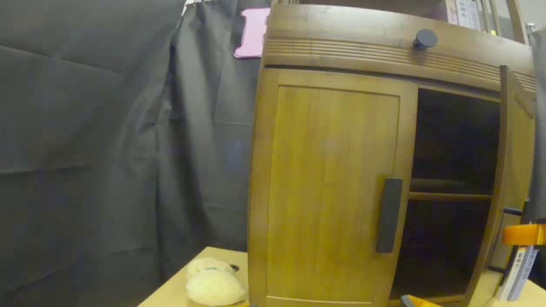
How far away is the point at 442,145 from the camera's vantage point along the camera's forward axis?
77.3cm

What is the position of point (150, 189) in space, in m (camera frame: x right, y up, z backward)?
(-0.594, -0.184, -1.242)

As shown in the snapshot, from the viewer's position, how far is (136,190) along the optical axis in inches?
45.70

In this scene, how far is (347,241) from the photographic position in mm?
490

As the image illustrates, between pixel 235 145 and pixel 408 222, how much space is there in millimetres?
833

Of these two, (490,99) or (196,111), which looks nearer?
(490,99)

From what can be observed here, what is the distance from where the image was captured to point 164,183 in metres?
1.290

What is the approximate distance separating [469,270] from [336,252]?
0.475 metres

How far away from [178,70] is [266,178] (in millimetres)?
1075

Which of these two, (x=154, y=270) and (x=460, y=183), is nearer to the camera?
(x=460, y=183)

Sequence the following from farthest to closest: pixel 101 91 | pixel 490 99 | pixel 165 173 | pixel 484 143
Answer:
pixel 165 173
pixel 101 91
pixel 484 143
pixel 490 99

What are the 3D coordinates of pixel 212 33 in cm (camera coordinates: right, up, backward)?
(-33.9, 71.2, -132.4)

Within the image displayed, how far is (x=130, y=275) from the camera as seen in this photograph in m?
1.055

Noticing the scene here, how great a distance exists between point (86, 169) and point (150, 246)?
0.541 m

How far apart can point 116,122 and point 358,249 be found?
1086 millimetres

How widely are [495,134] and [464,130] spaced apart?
0.612 ft

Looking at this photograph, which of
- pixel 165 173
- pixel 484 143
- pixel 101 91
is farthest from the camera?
pixel 165 173

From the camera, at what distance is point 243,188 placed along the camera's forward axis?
4.172ft

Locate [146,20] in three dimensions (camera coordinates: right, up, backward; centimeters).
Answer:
(-65.4, 74.1, -113.2)

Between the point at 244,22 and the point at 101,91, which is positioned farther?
the point at 244,22

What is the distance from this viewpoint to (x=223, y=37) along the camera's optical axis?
4.315ft

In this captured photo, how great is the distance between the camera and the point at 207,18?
4.383ft

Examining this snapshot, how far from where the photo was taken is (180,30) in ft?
4.388
